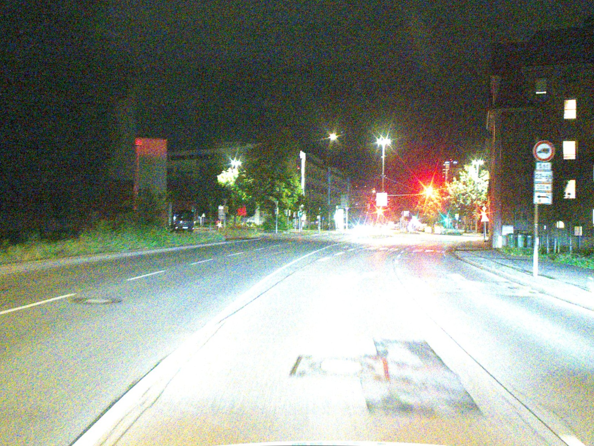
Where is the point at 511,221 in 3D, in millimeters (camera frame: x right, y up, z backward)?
(15859, 79, -44052)

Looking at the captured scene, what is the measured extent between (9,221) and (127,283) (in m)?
30.6

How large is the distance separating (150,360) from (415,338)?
3693 mm

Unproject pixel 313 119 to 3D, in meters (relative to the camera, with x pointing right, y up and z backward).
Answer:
(0.74, 4.49, -27.41)

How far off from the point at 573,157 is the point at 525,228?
235 inches

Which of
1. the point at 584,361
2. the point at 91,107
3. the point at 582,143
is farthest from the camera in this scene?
the point at 582,143

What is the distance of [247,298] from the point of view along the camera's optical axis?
41.2 ft

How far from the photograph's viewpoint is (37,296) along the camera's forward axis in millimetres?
11809

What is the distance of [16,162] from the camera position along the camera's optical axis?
104 feet

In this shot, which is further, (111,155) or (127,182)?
(127,182)

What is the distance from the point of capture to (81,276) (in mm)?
15958

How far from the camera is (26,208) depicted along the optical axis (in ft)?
137

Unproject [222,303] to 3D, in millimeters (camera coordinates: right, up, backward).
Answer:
(-1454, -1489, -11726)

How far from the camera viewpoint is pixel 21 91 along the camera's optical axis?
3375 centimetres

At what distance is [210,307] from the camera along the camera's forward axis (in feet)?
36.3

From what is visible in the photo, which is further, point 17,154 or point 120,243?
point 17,154

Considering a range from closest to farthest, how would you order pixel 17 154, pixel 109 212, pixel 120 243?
pixel 120 243
pixel 17 154
pixel 109 212

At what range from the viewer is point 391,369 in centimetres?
653

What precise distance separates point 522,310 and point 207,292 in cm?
659

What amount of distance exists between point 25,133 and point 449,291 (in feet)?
85.1

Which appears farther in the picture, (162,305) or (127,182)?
(127,182)

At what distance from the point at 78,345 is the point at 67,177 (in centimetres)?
3020

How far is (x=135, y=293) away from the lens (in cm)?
1291
